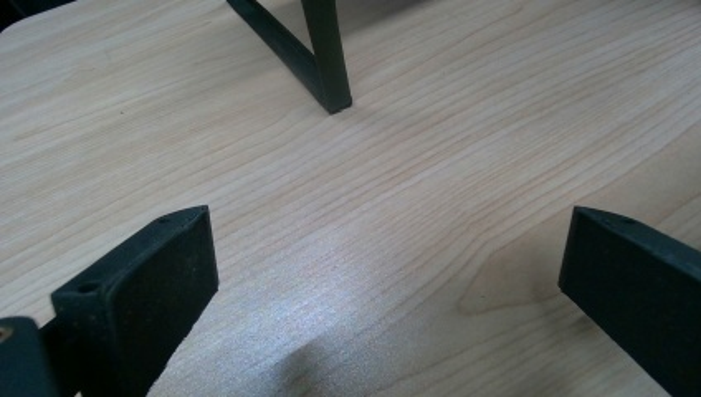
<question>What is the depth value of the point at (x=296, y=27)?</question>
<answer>Close to 20.7 centimeters.</answer>
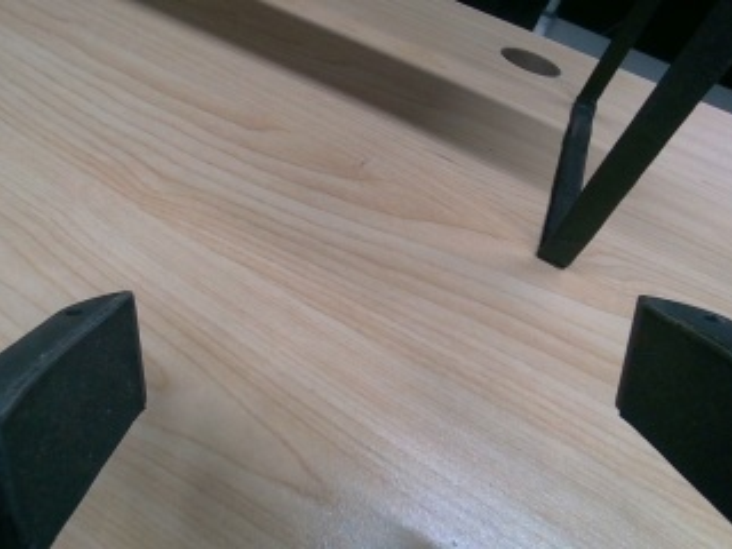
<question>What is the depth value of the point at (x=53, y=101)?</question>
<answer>Close to 21.4 centimeters.</answer>
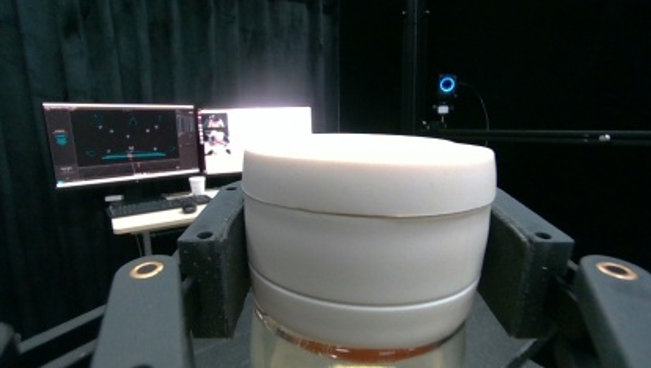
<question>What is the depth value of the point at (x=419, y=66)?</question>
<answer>Close to 139.3 centimeters.</answer>
